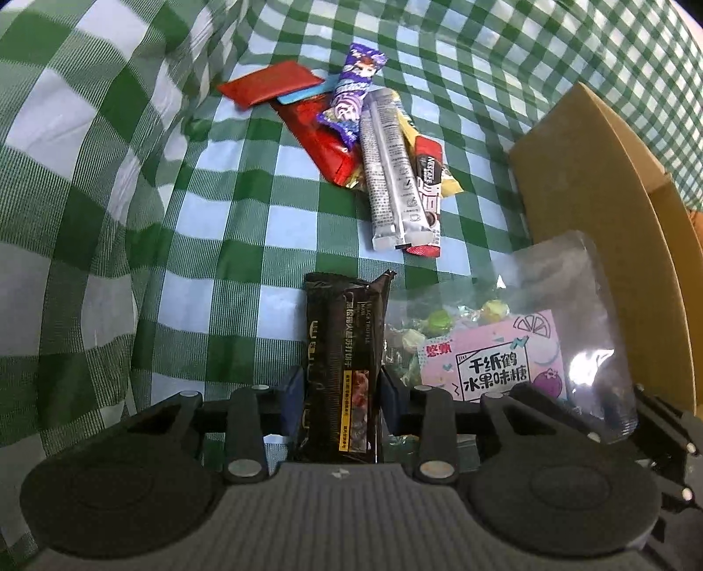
[request] Is the point at (414, 37) or is the point at (342, 525) the farther one from the camera? Tell me briefly.
[reply] The point at (414, 37) is further away.
[request] how far away is the point at (219, 341) from the camera in this shot
I need it in mm. Tell me briefly.
[reply] Somewhere near 170 millimeters.
[request] How far away from the viewer does the point at (123, 182) sit? I need it in mm. Tell me briefly.
[reply] 115 millimeters from the camera.
[request] Let me check the distance from the point at (219, 341) to the point at (270, 303). I need it in mm. Tell me briefly.
[reply] About 37 millimeters apart.
[request] Where along the depth axis is the point at (554, 369), counting from the camera? I need it in mm. Tell me briefly.
[reply] I'd estimate 133 millimeters.
[request] What distance separates the point at (342, 525) from the point at (554, 369)? I need it in mm. Tell me briefly.
[reply] The distance is about 137 millimeters.
[request] Is it the point at (332, 308) or the point at (270, 303) that's closer to the camera? Tell me briefly.
[reply] Pretty sure it's the point at (332, 308).
